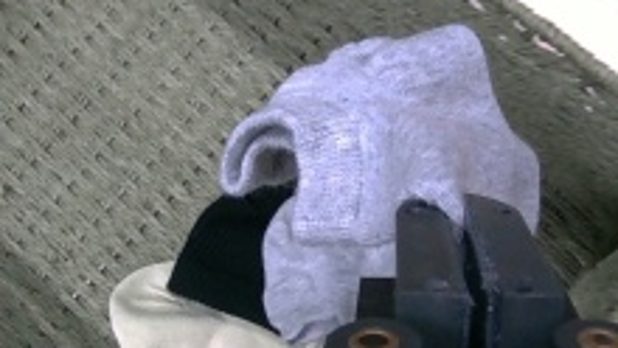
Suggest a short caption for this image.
Gripper reaching for soft knitwear
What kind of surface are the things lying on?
A greyish woven surface
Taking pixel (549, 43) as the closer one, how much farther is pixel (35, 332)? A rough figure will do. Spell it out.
thirteen centimetres
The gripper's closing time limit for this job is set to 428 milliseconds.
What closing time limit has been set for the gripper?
The closing time limit is 428 milliseconds.
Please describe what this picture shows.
A dark two-jawed gripper is positioned over a light grey knitted garment that looks like a sock, with black and cream fabric items beside it on a woven surface.
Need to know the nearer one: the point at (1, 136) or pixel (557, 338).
pixel (557, 338)
